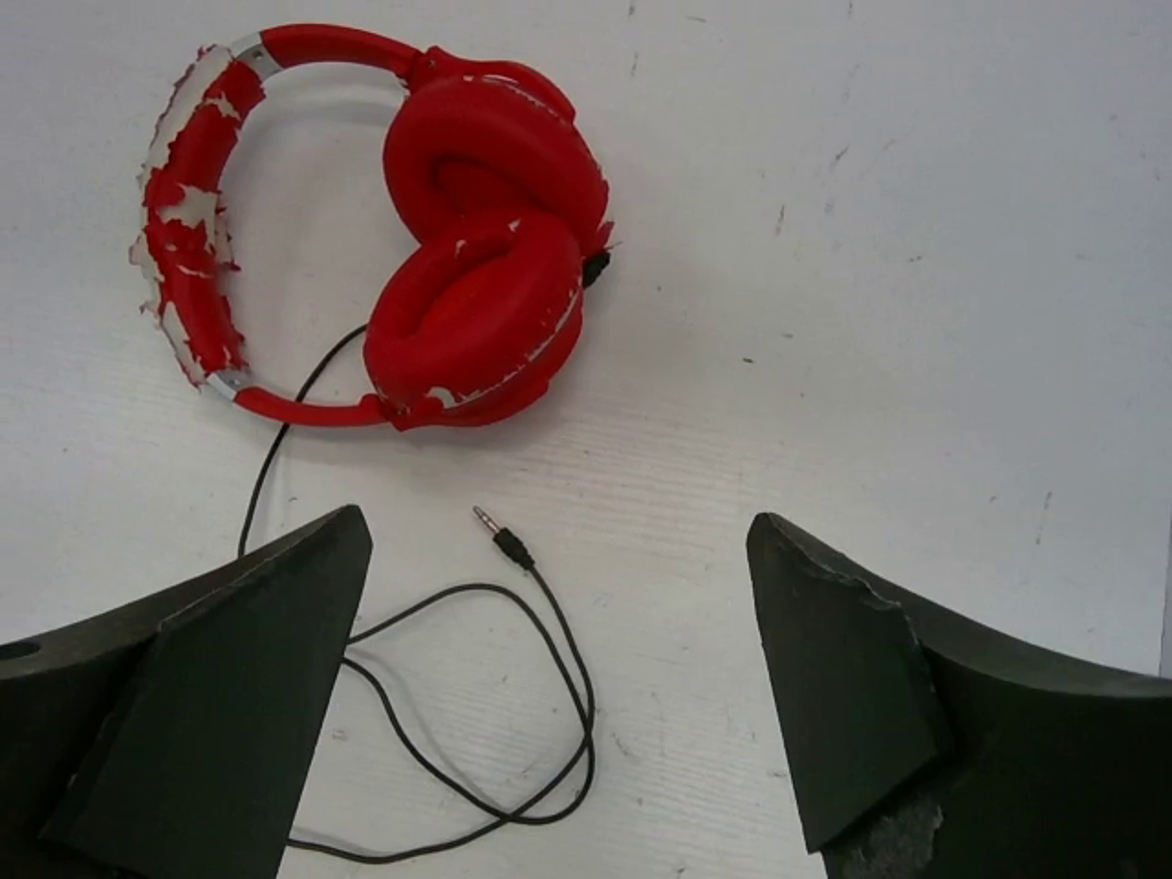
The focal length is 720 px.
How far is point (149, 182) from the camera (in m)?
0.29
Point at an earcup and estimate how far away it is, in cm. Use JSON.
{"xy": [473, 145], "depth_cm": 26.1}
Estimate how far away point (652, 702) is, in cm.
29.6
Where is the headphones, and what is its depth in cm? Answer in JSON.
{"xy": [499, 187], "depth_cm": 27.4}
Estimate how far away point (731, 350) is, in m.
0.32
